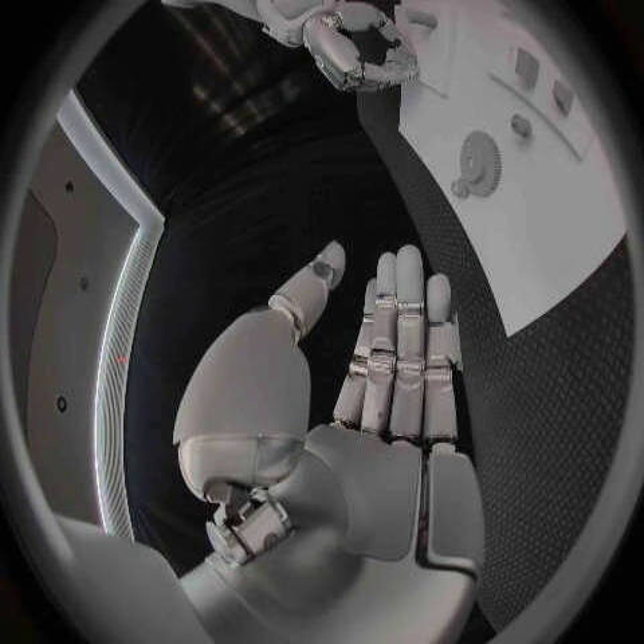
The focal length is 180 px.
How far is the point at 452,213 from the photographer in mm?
218

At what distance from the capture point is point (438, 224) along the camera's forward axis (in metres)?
0.270

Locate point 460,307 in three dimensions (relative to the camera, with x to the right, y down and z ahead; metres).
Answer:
(0.227, -0.018, 0.252)

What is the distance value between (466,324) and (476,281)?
0.222ft

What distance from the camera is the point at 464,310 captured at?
240mm

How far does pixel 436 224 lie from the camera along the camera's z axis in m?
0.275

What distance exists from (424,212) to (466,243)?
0.133 meters

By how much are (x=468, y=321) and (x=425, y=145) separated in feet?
0.795

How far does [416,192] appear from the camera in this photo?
0.316m

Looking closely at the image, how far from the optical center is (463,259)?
0.722 ft

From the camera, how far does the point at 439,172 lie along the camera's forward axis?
215 mm

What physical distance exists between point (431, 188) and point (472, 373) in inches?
10.33

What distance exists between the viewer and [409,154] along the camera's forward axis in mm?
287

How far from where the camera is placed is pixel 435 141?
0.636ft

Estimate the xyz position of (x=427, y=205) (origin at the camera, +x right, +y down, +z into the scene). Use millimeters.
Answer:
(197, -177, 290)

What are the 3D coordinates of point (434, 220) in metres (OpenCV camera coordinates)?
(0.202, -0.148, 0.280)
